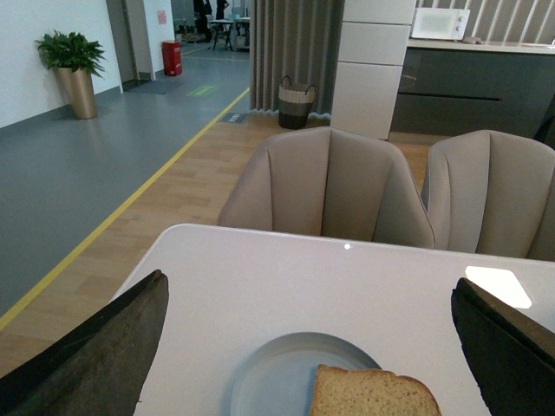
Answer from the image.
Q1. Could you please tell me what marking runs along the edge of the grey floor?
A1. A straight yellow line

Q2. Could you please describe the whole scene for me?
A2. A white table with a slice of bread on a round plate stands in front of two beige padded chairs, with dark gripper fingers at both sides of the view. Behind the chairs are wood-look flooring, a woven basket, pale and dark cabinets, and a white microwave on a counter. To the left, a grey floor leads past a potted plant towards a more distant area with people.

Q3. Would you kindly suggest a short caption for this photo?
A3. Slice of bread on a white table

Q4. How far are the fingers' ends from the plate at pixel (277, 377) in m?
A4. 0.384 meters

